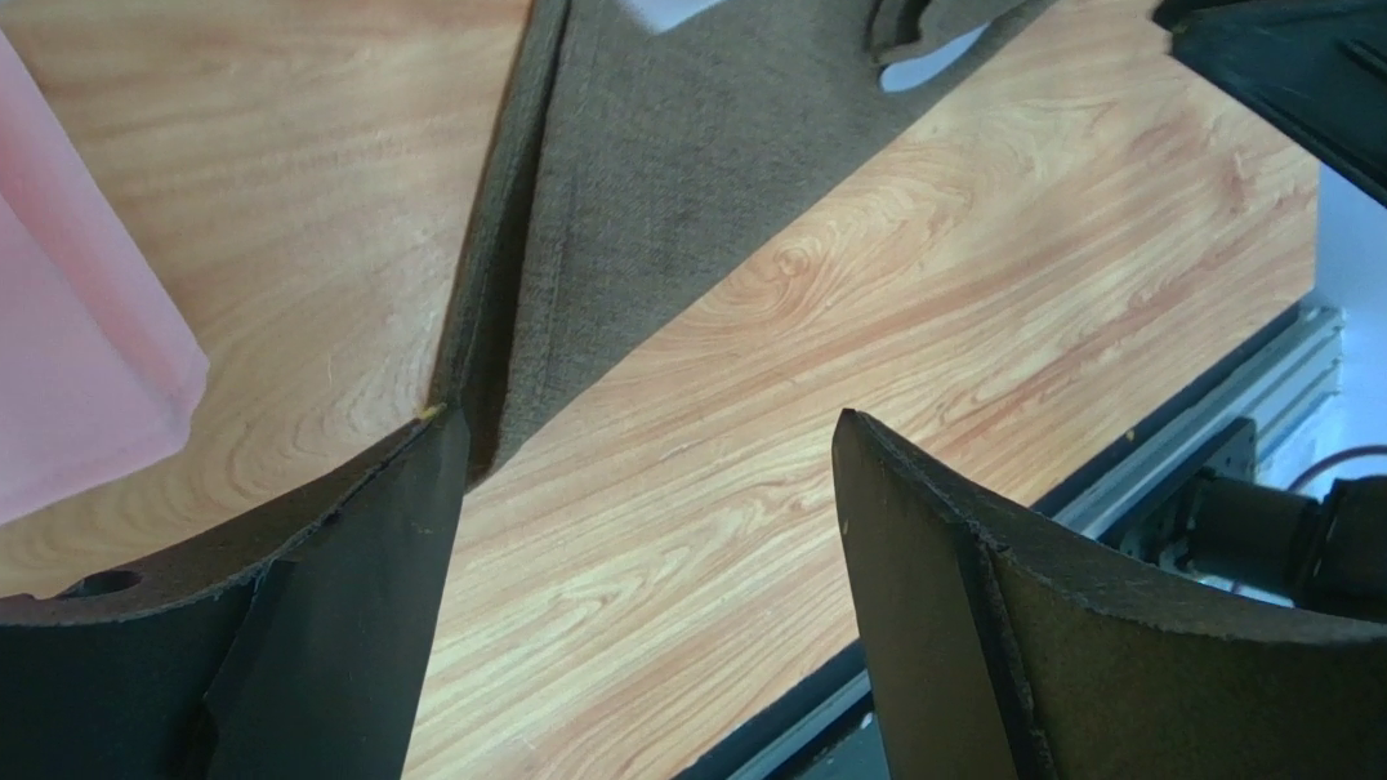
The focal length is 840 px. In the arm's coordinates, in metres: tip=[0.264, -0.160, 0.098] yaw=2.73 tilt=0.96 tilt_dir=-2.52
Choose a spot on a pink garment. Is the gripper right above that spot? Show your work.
Pink garment: at (7, 352)
Spot straight below the gripper: (446, 364)
Error right in the picture ≈ -0.092 m
Error up in the picture ≈ 0.013 m
Picture right, in the arm's axes = (cos(yaw), sin(yaw)) = (cos(2.73), sin(2.73)) = (-0.916, 0.400)
Picture up, in the arm's axes = (-sin(yaw), cos(yaw)) = (-0.400, -0.916)
Move = error right · picture right + error up · picture up = -0.092 · (-0.916, 0.400) + 0.013 · (-0.400, -0.916) = (0.079, -0.049) m
Target = tip + move = (0.264, -0.160) + (0.079, -0.049) = (0.343, -0.209) m
Length of the move = √(0.079² + (-0.049)²) = 0.093 m
Lined up (within 0.02 m)? 0.093 ≥ 0.02, so no
